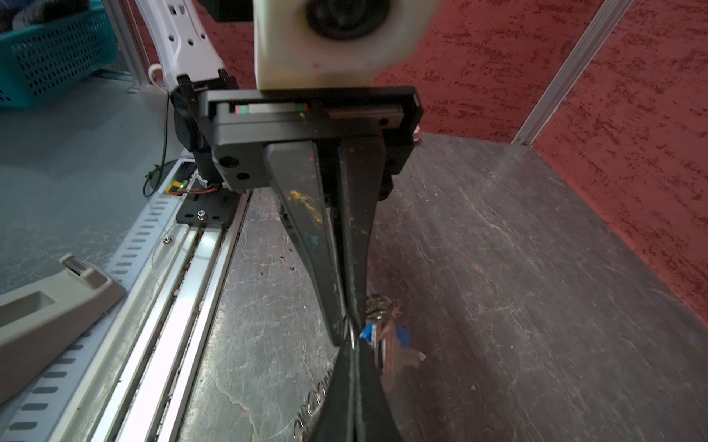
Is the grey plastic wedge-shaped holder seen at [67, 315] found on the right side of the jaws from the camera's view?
no

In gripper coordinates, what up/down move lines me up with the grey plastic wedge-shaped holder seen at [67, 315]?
down 8.8 centimetres

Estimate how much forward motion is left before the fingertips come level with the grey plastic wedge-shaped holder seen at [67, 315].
9.9 centimetres

